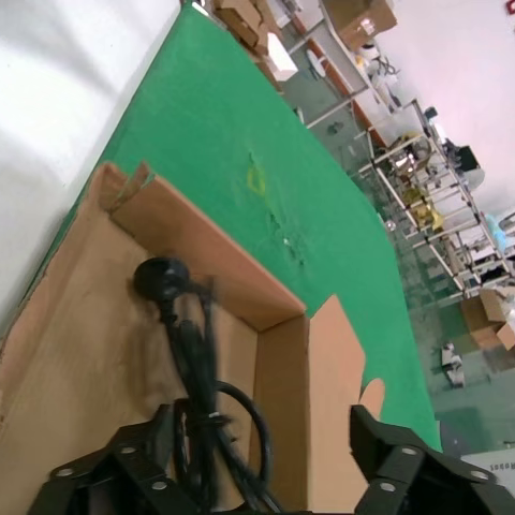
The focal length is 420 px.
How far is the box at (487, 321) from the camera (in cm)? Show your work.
True size ≈ 59.7 cm
Opposite edges: (477, 297), (498, 346)
Size in pixels = √((498 − 477)² + (346 − 297)²) = 53 px
Distance from the camera = focal length × true size / size in pixels = 420 × 59.7 / 53 = 473.1 cm
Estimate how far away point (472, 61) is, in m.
4.33
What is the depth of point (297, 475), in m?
0.28
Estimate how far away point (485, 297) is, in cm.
479.4
